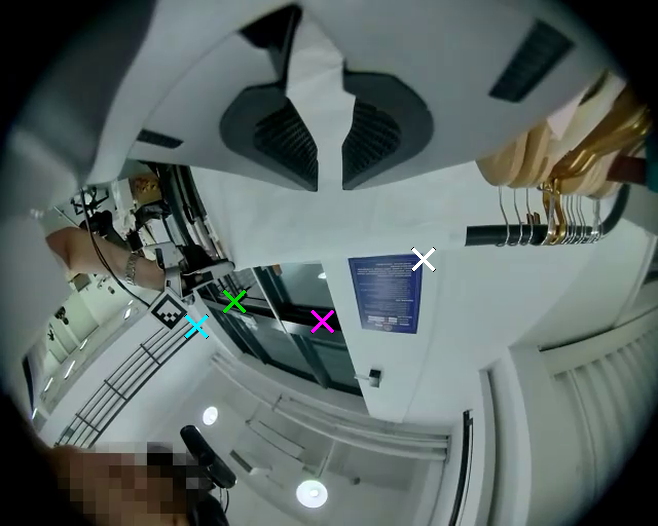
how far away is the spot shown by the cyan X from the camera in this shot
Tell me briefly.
Its depth is about 11.7 feet.
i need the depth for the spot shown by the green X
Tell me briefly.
I'd say 7.0 feet.
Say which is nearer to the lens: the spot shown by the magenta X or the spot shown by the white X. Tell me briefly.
the spot shown by the white X
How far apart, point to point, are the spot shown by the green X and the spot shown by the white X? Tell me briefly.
It comes to 8.1 feet.
